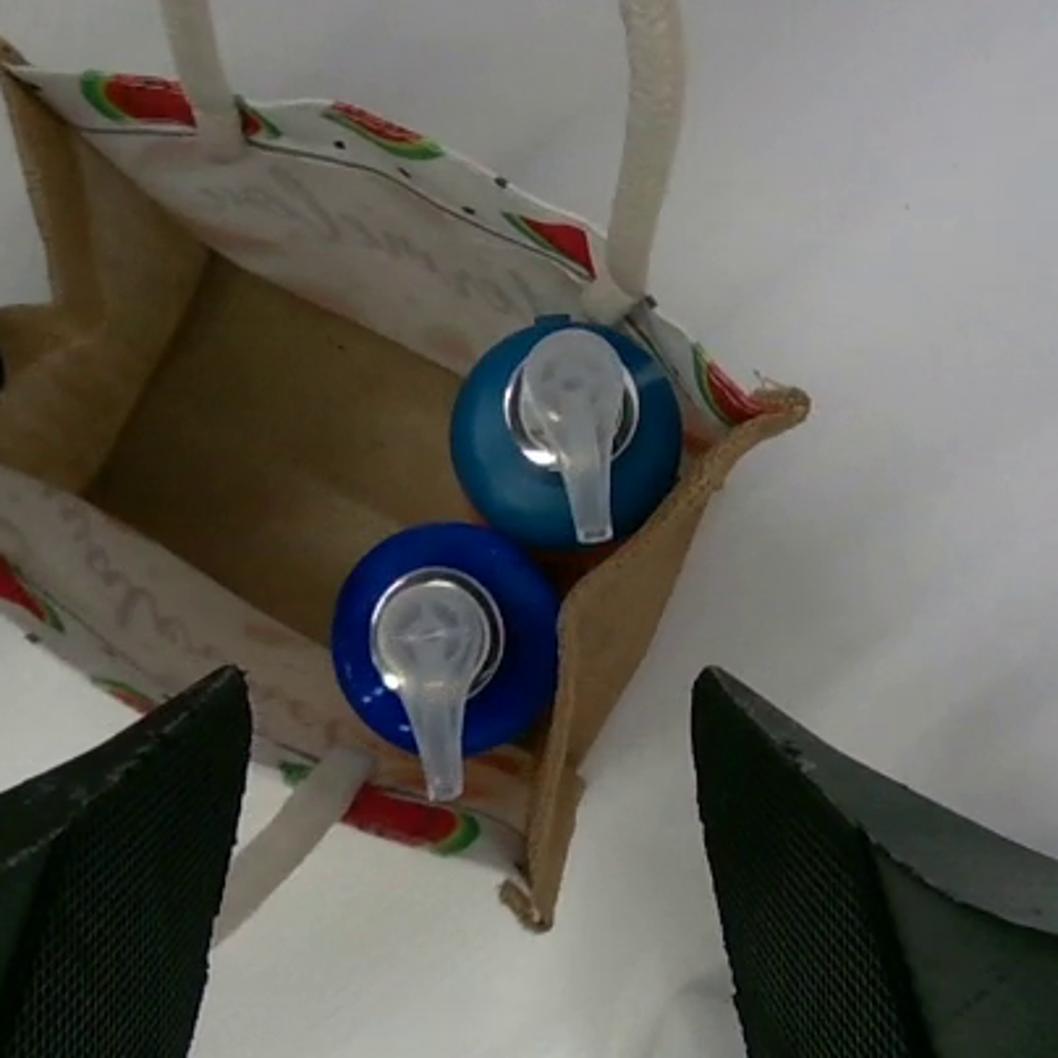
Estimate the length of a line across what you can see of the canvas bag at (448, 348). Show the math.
Real size ≈ 18.2 cm
Edges: (14, 130), (719, 484)
Apparent size = sqrt((719 - 14)^2 + (484 - 130)^2) = 789 px
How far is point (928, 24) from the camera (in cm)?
39.9
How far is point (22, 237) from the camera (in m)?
0.40
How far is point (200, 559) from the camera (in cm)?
37.8
